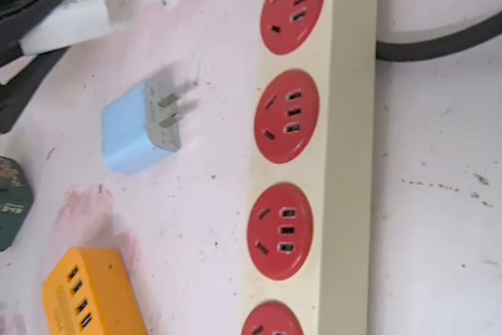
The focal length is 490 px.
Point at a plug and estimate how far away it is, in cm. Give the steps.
Pixel: (141, 116)
Endpoints: (103, 150), (176, 105)
Size in pixels = √((176 − 103)² + (150 − 105)²) = 86 px
Physical size ≈ 5.2 cm
Depth = focal length × physical size / size in pixels = 490 × 5.2 / 86 = 29.6 cm
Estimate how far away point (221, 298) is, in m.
0.265
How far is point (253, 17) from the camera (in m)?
0.281
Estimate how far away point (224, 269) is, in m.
0.267
